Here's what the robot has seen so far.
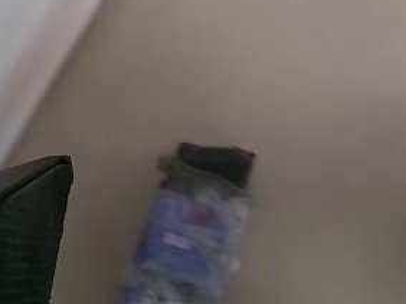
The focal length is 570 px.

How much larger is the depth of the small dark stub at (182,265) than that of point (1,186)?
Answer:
The gap is 2.4 centimetres.
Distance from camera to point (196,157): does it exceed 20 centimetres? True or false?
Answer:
false
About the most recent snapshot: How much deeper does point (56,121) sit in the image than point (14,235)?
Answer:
Estimated 4.4 centimetres.
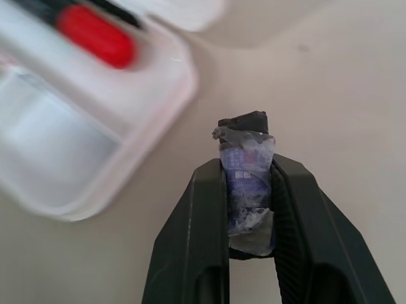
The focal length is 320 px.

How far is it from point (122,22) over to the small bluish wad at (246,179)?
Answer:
It comes to 11.2 centimetres.
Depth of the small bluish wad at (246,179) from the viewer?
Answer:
Approximately 8.4 centimetres.
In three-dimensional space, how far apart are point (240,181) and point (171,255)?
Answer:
approx 2.9 centimetres
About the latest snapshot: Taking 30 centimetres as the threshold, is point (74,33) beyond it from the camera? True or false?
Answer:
false
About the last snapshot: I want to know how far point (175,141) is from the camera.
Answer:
It's roughly 13.8 centimetres from the lens.
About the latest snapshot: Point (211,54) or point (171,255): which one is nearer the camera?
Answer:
Should be point (171,255).
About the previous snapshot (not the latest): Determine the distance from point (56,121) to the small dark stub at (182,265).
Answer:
Just about 4.2 centimetres.
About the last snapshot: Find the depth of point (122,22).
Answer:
I'd estimate 15.4 centimetres.
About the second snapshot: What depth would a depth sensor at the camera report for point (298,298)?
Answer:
The camera is 6.5 centimetres from point (298,298).
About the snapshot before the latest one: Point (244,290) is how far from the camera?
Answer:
Around 11.0 centimetres.
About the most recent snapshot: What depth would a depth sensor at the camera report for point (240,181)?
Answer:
8.4 centimetres or so.
